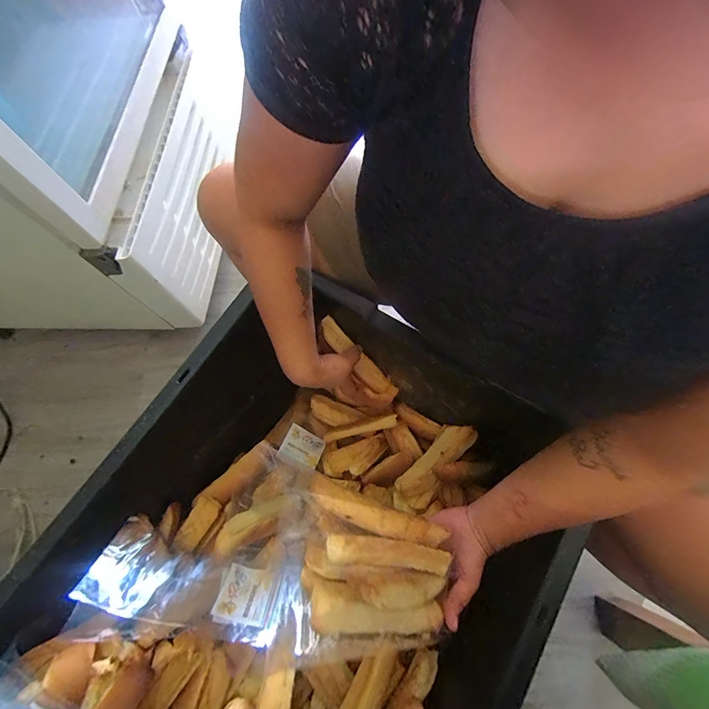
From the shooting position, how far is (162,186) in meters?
0.652

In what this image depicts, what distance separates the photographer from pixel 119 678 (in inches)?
13.97

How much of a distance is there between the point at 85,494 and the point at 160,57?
2.694ft

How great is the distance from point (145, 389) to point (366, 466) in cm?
55.0

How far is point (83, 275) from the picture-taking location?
615 mm

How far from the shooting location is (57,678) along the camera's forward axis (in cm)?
34.6

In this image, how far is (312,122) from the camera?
230 millimetres

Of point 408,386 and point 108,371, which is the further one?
point 108,371

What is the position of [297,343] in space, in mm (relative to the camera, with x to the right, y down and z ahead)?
(-67, -13, 407)

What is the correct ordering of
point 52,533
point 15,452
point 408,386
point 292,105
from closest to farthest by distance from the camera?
point 292,105 < point 52,533 < point 408,386 < point 15,452

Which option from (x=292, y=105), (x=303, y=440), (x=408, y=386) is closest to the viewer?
(x=292, y=105)

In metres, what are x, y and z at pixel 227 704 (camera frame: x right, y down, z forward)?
(-0.146, 0.401, 0.400)

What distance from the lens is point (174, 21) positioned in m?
0.742

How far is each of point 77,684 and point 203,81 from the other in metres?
1.051

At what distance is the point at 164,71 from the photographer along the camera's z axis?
711 millimetres

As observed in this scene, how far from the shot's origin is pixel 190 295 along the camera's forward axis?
2.501 ft

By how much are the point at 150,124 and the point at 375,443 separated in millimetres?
733

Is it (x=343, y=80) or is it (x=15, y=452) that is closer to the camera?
(x=343, y=80)

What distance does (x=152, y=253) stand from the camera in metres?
0.630

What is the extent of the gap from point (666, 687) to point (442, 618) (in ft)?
0.599

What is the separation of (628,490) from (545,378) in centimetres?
10.5

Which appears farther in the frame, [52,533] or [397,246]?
[52,533]

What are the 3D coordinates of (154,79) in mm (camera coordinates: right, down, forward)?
(-391, -538, 684)
